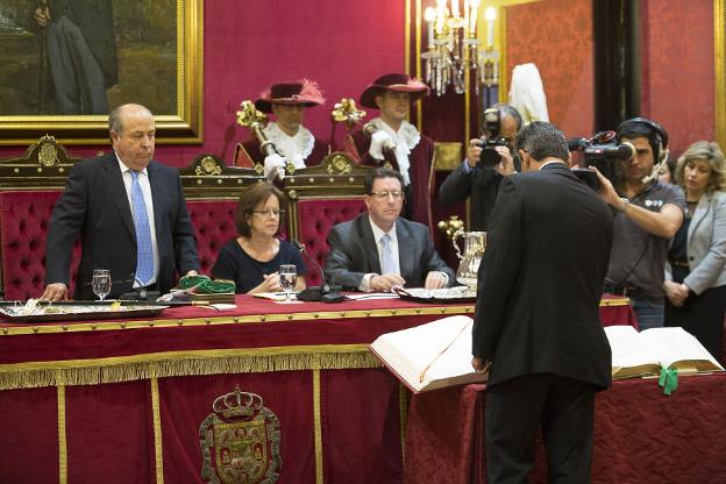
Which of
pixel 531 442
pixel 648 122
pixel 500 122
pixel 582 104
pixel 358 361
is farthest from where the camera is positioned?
pixel 582 104

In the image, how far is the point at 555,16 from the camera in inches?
620

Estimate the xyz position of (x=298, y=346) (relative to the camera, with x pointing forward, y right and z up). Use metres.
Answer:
(8.04, -0.25, -0.40)

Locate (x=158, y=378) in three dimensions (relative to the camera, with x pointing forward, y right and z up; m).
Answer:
(7.71, -0.76, -0.51)

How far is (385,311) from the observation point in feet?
27.0

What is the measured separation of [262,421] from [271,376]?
0.61ft

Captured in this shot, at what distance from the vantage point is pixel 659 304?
9.74m

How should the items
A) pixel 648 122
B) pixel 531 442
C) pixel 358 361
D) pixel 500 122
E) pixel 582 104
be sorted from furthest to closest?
pixel 582 104
pixel 500 122
pixel 648 122
pixel 358 361
pixel 531 442

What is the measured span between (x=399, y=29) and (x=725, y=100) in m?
2.46

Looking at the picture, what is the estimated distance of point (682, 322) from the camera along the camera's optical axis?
35.6ft

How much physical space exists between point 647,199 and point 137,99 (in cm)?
466

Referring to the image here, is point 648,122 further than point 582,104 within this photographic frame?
No

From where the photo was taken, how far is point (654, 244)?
32.4 feet

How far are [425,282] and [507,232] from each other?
390 cm

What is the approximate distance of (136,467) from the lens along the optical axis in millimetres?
7660

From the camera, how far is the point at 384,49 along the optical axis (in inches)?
583

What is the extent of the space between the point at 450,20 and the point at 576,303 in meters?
7.63

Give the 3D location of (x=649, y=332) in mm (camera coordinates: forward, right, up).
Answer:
(7820, 1082, -340)

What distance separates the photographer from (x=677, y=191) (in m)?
10.1

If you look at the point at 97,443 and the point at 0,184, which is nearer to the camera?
the point at 97,443

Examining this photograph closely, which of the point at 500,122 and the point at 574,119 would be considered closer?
the point at 500,122

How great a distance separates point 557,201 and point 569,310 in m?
0.33

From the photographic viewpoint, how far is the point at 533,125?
667cm
